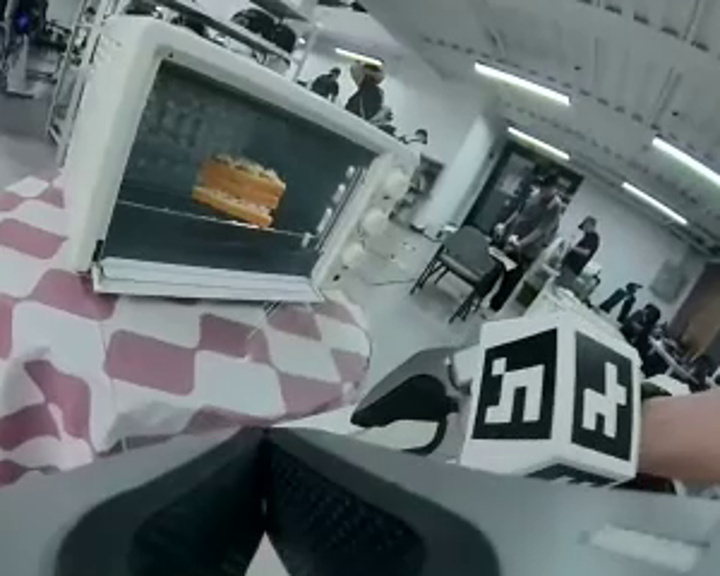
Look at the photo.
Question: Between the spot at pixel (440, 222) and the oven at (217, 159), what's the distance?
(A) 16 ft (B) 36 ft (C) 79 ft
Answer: A

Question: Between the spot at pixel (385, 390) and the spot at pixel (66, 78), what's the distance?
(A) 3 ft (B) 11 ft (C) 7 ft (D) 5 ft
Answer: B

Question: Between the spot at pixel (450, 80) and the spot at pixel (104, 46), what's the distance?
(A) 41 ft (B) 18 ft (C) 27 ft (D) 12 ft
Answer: B

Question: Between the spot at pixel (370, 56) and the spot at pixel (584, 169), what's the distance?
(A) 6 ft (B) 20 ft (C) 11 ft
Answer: C

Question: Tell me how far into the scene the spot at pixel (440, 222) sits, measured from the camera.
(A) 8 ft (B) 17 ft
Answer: B

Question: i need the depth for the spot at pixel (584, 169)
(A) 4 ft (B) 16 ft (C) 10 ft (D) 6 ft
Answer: B

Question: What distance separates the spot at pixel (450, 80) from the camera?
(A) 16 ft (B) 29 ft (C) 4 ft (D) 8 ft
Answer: A

